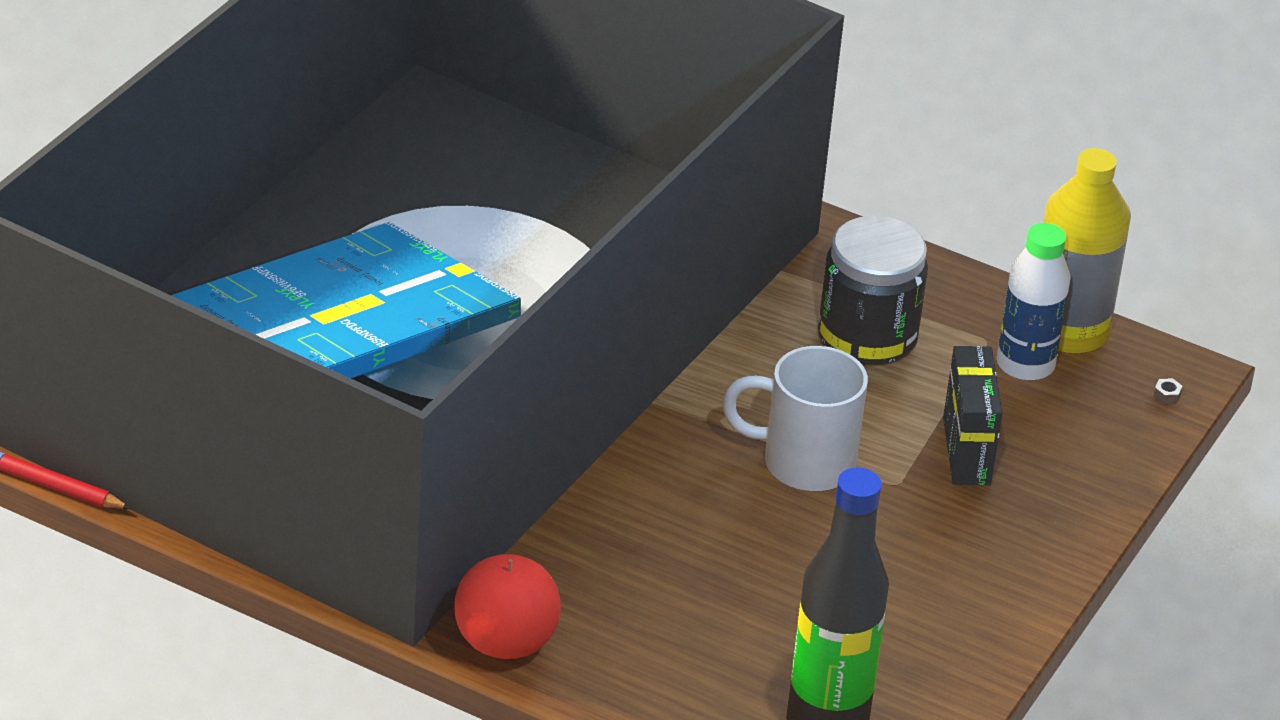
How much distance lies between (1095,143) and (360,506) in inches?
87.01

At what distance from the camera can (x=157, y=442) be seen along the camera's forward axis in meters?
3.12

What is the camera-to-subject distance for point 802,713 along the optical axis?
3029mm

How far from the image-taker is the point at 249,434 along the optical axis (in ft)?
10.05

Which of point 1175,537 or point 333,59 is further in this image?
point 1175,537

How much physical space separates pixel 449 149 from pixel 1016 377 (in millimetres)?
525

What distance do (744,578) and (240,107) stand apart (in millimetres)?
581

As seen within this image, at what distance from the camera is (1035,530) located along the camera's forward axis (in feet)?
10.62

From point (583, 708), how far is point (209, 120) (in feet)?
2.00

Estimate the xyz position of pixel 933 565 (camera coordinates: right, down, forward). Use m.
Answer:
(0.221, 0.155, 3.198)

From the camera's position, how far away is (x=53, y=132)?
496.6cm

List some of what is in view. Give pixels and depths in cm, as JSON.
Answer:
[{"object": "mug", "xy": [808, 416], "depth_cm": 320.5}]

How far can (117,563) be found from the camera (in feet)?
14.48

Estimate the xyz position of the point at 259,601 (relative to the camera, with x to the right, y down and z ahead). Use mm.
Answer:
(-280, 178, 3129)

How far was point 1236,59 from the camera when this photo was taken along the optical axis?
5239mm

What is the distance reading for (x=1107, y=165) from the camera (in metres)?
3.31

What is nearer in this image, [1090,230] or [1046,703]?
[1090,230]

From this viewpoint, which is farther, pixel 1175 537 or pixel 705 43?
pixel 1175 537
